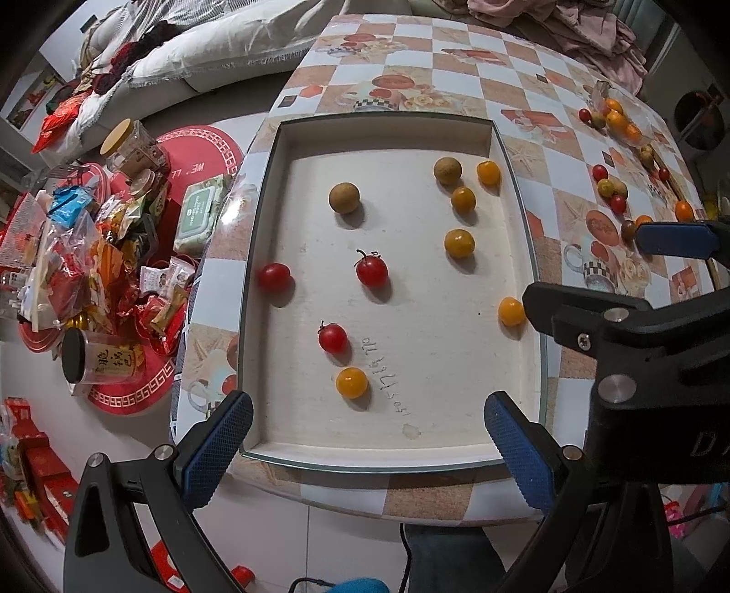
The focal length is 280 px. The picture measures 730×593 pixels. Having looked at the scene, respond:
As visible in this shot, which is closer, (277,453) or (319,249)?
(277,453)

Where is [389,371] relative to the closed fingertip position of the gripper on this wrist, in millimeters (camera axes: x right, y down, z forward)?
(16, 9, 69)

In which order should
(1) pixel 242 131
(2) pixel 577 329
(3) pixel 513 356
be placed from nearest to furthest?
(2) pixel 577 329
(3) pixel 513 356
(1) pixel 242 131

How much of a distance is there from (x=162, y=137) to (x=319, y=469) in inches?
37.49

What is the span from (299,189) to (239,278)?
0.323ft

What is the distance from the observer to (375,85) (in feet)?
0.88

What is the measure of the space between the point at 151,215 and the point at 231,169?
0.648 ft

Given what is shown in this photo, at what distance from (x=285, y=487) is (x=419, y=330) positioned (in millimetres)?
167

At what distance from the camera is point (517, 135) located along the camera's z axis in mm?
242

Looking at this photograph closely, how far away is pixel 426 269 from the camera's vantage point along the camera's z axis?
21.3cm

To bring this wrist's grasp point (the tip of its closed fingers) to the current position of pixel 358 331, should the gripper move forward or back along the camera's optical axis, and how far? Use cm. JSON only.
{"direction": "forward", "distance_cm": 7.6}

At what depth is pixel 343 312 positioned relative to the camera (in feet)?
0.69

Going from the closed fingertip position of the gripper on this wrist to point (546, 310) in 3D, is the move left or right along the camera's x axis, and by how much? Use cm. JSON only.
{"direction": "right", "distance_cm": 6.1}

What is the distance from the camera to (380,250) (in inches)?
8.61

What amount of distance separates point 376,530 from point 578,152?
1022 millimetres

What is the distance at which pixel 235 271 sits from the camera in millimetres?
230

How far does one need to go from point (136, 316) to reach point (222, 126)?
109.7 cm

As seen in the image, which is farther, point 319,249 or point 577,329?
point 319,249

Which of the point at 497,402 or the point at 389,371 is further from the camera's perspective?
the point at 389,371

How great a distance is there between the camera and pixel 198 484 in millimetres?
62

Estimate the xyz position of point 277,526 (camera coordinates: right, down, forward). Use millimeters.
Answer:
(-302, 716, 703)

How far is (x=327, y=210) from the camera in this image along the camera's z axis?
0.756 ft

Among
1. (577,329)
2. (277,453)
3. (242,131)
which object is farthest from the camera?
(242,131)

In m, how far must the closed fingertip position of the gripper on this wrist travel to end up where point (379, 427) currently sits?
0.08

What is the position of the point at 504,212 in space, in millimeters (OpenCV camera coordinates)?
(122, -88, 219)

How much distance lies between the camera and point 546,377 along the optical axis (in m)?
0.16

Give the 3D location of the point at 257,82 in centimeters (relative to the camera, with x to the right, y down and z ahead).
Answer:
(-58.1, -120.1, 102.7)
